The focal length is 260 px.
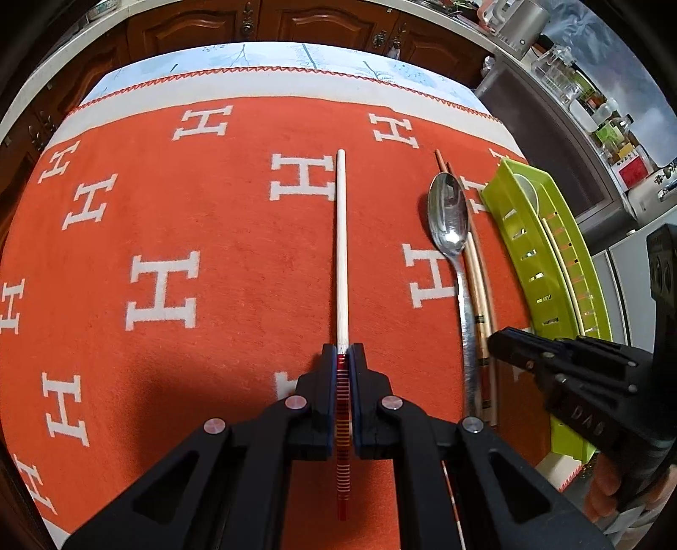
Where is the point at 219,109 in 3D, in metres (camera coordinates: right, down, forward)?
(-0.103, -0.155, 0.171)

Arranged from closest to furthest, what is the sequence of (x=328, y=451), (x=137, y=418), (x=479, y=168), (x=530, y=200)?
(x=328, y=451) → (x=137, y=418) → (x=530, y=200) → (x=479, y=168)

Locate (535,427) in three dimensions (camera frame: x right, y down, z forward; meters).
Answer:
(0.175, 0.125, 0.154)

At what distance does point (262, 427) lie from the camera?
0.065m

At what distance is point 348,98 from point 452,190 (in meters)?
0.148

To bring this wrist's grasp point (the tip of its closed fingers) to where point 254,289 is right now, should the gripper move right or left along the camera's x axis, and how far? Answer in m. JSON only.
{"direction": "left", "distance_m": 0.045}

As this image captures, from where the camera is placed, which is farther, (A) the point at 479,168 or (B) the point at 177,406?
(A) the point at 479,168

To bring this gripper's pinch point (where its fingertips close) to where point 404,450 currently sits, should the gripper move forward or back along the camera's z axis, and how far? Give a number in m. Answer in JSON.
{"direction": "back", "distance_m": 0.074}

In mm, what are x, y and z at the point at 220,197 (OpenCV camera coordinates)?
(-75, -57, 148)

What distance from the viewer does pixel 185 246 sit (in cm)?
13.3

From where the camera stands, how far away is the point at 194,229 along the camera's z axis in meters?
0.138

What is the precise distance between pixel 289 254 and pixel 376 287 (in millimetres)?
55

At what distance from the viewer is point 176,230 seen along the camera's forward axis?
0.441 feet

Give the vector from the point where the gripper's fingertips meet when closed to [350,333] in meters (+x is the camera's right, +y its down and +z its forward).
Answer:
(0.008, -0.009, 0.012)

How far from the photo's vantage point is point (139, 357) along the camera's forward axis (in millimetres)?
108

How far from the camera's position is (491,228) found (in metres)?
0.204

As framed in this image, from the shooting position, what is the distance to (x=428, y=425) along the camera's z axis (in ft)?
0.216

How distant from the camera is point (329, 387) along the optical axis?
0.283 ft

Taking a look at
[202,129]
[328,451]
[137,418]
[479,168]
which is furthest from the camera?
[479,168]

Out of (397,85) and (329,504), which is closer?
(329,504)

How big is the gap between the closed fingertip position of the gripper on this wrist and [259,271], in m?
0.062

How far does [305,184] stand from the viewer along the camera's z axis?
0.166m

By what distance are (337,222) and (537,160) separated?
73.4 centimetres

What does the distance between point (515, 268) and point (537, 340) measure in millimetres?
92

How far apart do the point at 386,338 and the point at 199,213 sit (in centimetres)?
13.7

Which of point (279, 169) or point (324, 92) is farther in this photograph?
point (324, 92)

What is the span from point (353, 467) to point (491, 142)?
39.2cm
